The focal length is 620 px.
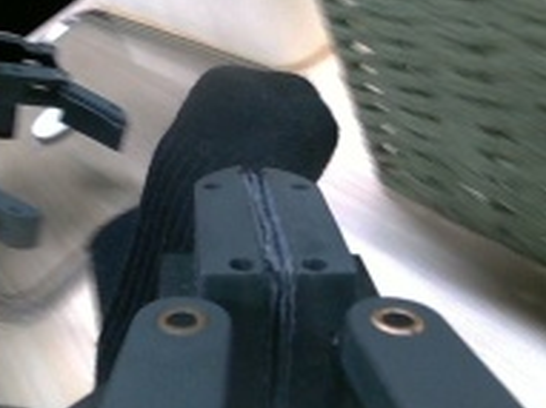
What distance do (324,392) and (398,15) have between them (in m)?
0.139

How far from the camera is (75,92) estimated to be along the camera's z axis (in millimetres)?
316

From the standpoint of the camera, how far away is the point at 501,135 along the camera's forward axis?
196mm

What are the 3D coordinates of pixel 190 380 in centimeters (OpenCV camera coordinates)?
(-0.8, 1.7, 6.1)

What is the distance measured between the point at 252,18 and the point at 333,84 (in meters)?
0.057

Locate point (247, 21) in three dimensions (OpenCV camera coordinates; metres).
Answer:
(-0.015, -0.103, 0.345)

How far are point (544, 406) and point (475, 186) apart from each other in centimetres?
7.2

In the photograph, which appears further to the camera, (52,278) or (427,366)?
(52,278)

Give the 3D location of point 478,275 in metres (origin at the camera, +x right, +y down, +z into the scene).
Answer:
(0.072, 0.025, 0.232)

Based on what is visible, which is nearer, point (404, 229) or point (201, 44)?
point (404, 229)

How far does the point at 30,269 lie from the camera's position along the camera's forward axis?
32.0cm

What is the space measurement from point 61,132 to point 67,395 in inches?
7.97

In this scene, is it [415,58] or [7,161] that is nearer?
[415,58]

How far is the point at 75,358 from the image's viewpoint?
270 millimetres

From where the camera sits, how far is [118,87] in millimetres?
423

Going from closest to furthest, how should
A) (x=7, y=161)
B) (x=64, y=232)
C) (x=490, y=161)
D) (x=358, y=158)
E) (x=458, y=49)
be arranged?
(x=458, y=49) → (x=490, y=161) → (x=358, y=158) → (x=64, y=232) → (x=7, y=161)

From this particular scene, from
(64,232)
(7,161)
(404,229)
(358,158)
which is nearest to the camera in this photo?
(404,229)

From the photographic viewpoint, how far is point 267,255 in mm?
90

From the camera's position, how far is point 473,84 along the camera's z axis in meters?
0.190

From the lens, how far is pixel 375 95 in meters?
0.232

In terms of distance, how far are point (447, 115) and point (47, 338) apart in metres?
0.202

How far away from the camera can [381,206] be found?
270 millimetres
